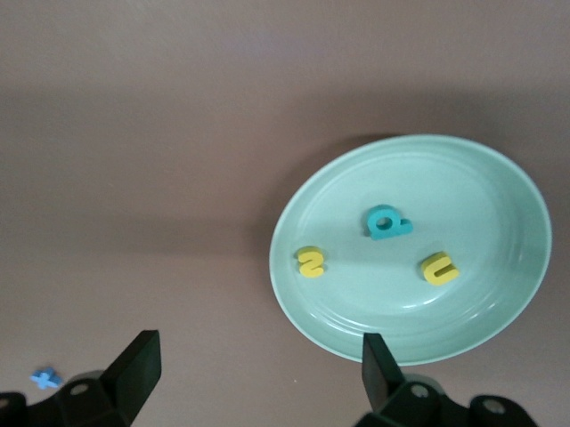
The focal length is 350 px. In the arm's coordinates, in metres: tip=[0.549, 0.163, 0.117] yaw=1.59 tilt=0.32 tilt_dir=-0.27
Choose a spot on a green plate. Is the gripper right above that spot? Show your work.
Green plate: pixel (481, 197)
Where the gripper would land: (284, 237)
Error right in the picture: about 0.141 m
Error up in the picture: about 0.030 m
Picture right, in the arm's axes = (cos(yaw), sin(yaw)) = (cos(1.59), sin(1.59)) = (-0.019, 1.000)
Picture up, in the arm's axes = (-sin(yaw), cos(yaw)) = (-1.000, -0.019)
Move = error right * picture right + error up * picture up = 0.141 * (-0.019, 1.000) + 0.030 * (-1.000, -0.019) = (-0.033, 0.140) m
Target = tip + move = (0.549, 0.163) + (-0.033, 0.140) = (0.516, 0.303) m
Distance to move = sqrt((-0.033)^2 + 0.140^2) = 0.144 m
Lined up (within 0.02 m)? 0.144 >= 0.02, so no
